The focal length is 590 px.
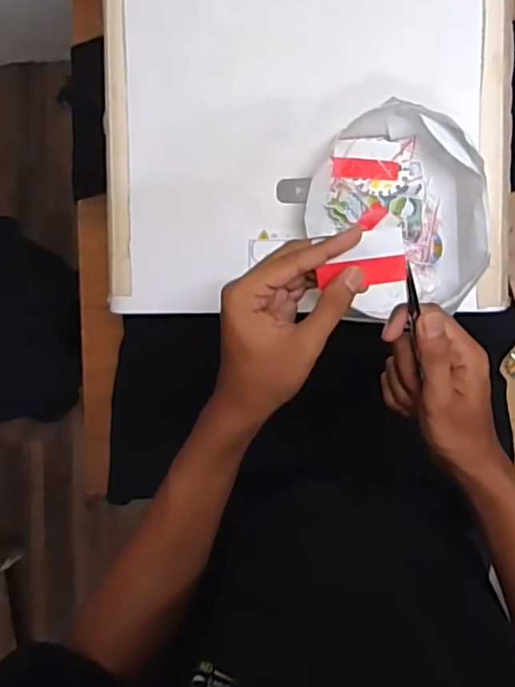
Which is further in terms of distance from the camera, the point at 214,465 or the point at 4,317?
the point at 4,317

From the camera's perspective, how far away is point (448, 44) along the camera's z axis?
550 mm

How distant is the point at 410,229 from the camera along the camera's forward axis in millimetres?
554

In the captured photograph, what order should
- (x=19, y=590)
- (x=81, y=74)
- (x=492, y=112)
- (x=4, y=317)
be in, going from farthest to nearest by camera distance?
1. (x=19, y=590)
2. (x=4, y=317)
3. (x=81, y=74)
4. (x=492, y=112)

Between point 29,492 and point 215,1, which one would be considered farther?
point 29,492

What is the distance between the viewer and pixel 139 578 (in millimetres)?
425

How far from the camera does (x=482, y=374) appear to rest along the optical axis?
1.346 ft

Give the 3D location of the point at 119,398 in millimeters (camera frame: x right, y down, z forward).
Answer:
(-174, 70, 756)

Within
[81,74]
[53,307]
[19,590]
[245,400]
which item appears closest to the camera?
[245,400]

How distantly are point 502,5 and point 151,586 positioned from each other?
60.1cm

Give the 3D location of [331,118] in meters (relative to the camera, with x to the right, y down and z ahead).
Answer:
(0.073, -0.221, 0.570)

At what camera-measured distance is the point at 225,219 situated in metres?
0.591

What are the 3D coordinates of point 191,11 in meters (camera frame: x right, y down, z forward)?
(-0.065, -0.330, 0.582)

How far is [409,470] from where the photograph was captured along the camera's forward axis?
0.739m

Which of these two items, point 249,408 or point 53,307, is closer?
point 249,408

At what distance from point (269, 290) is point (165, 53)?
33.5 cm

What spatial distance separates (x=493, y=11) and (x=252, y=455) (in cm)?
56.7

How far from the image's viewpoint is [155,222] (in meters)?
0.602

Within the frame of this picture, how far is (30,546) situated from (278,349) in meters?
1.482

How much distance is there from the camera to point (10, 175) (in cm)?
166.5

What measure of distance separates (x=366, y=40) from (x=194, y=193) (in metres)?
0.225

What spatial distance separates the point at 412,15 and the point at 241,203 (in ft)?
0.799

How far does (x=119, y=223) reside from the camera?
2.002 ft
